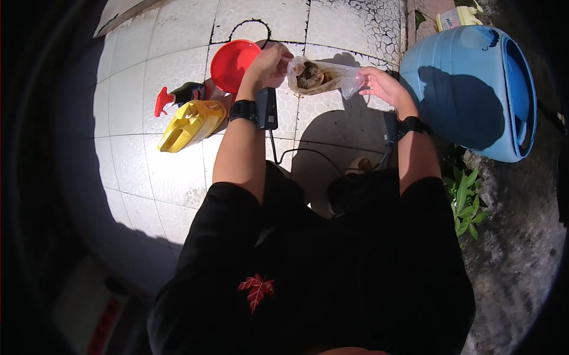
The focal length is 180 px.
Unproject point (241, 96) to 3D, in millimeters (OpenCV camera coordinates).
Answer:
(-93, -152, 290)

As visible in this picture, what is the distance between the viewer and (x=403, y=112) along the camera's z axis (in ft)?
1.06

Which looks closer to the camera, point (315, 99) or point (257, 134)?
point (257, 134)

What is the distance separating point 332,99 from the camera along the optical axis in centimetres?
63.8

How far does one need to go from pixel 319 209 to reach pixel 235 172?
601mm

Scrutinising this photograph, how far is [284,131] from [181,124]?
38.8 centimetres

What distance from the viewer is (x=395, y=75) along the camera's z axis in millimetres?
573

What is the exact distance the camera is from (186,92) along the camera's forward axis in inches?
18.94

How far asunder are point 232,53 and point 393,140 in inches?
23.94

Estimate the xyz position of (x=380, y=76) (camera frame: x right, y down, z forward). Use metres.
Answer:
(0.193, -0.234, 0.323)

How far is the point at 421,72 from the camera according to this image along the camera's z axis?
1.154ft

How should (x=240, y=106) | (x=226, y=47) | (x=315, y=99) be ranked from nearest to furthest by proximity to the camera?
(x=240, y=106)
(x=226, y=47)
(x=315, y=99)

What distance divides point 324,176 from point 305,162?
3.86 inches

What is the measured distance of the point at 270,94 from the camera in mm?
270

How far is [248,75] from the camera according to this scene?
0.29 meters

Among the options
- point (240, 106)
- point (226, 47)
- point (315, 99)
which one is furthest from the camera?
point (315, 99)

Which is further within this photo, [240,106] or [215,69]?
[215,69]

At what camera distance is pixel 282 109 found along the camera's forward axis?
658mm

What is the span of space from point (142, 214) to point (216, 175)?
109.2cm

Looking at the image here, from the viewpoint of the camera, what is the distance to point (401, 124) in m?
0.31

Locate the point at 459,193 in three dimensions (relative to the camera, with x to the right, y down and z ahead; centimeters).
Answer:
(48.1, 3.4, 36.4)

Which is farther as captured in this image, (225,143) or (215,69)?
(215,69)

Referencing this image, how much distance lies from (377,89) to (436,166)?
0.26 meters
